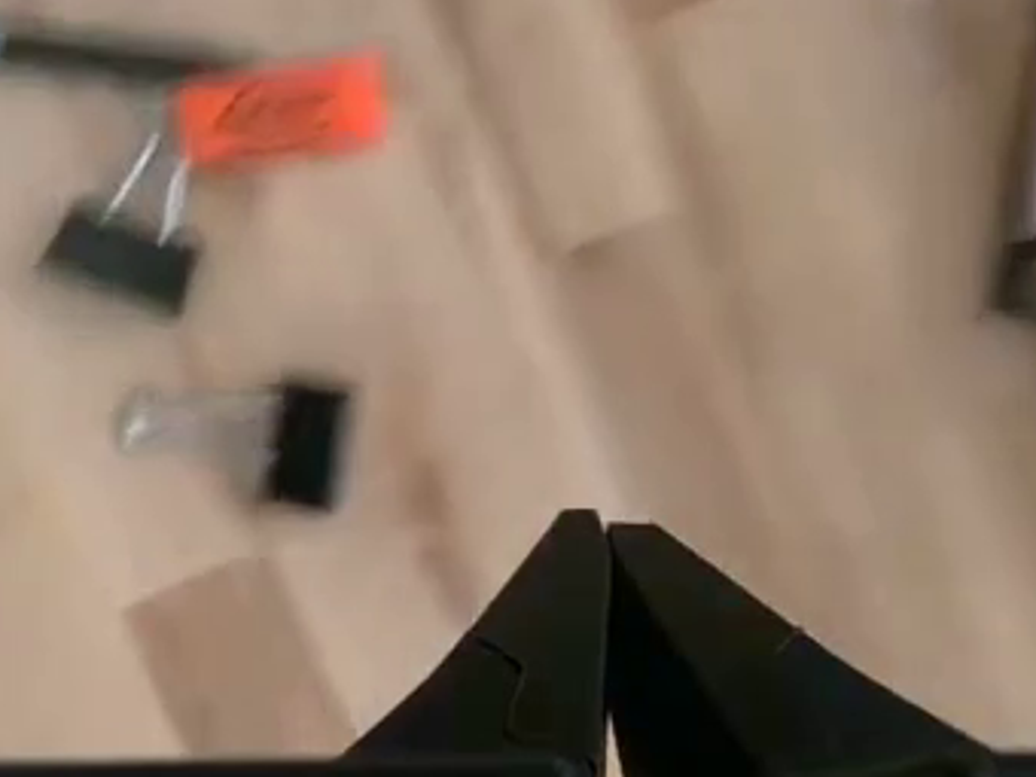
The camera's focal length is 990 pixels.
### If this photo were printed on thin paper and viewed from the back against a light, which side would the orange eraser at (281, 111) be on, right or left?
right

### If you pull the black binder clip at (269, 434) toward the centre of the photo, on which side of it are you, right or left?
right

